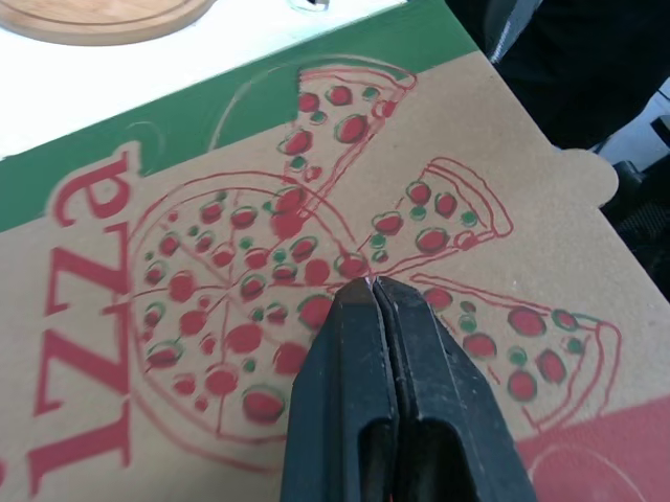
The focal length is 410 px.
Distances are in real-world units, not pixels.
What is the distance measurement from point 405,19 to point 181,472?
16.4cm

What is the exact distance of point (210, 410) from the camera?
10.3 centimetres

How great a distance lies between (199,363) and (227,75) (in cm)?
11.2

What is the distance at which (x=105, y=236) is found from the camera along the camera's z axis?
0.141 m

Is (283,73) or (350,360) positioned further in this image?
(283,73)

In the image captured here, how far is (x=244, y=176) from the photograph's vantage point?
138mm

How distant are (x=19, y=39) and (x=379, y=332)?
356 millimetres

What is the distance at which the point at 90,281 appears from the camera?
0.133m

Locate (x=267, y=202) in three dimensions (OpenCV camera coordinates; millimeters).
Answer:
(-22, -15, 130)

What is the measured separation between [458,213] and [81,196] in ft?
0.444

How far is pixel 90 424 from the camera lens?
10.9 centimetres

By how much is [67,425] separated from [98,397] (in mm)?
10

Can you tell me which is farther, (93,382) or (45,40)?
(45,40)

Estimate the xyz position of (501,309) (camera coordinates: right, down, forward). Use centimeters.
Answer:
(4.0, 1.4, 9.9)

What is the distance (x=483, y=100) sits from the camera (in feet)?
0.420

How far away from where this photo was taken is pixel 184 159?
0.485ft

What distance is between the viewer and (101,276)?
13.3 centimetres

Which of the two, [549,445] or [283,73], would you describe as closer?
[549,445]

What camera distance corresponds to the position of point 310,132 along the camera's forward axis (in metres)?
0.140

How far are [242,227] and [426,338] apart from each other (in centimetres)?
7.6

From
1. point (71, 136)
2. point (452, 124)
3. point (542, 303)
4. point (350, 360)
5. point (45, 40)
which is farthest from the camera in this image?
point (45, 40)

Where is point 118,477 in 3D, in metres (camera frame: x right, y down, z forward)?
(-0.053, 0.056, 0.100)

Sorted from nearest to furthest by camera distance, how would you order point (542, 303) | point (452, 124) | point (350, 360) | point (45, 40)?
point (350, 360) → point (542, 303) → point (452, 124) → point (45, 40)
